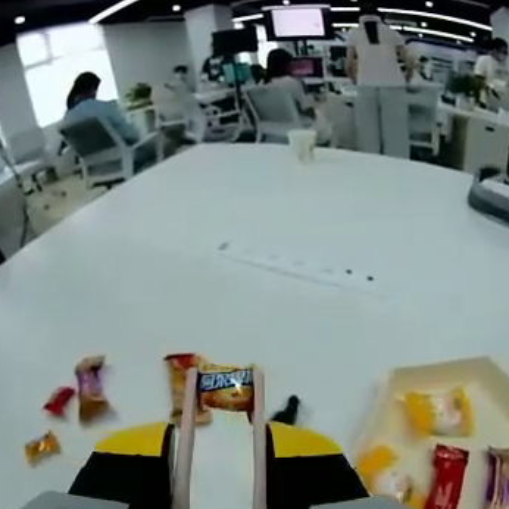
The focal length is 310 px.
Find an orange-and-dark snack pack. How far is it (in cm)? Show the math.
Location: (224, 386)
Opposite edges: (197, 386), (251, 388)
Apparent size = √((251 − 197)² + (388 − 386)²) = 54 px
Actual size ≈ 2.3 cm
Distance = focal length × actual size ÷ apparent size = 310 × 2.3 ÷ 54 = 13.2 cm
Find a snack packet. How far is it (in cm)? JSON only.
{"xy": [434, 412], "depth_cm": 20.2}
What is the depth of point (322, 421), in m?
0.247
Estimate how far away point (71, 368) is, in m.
0.340
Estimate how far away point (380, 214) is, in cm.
50.5
